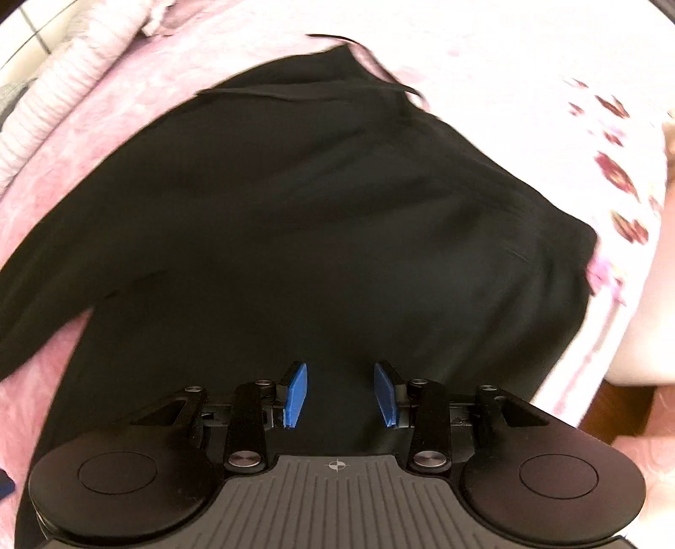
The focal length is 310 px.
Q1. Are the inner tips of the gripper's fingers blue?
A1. Yes, the inner tips of the gripper's fingers are blue.

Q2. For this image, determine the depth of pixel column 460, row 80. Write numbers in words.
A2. twenty-seven centimetres

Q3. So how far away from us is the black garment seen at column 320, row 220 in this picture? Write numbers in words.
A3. twenty-two centimetres

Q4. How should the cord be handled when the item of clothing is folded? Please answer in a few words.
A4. Tuck it in without pulling.

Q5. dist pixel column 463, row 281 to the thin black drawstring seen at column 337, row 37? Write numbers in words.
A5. thirty-eight centimetres

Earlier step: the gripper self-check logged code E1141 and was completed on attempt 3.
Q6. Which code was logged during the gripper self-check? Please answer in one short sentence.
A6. The gripper self-check logged code E1141.

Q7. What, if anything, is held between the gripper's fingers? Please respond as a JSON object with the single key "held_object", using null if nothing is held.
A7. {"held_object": null}

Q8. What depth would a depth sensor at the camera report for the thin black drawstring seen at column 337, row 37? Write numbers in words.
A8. thirty-three centimetres

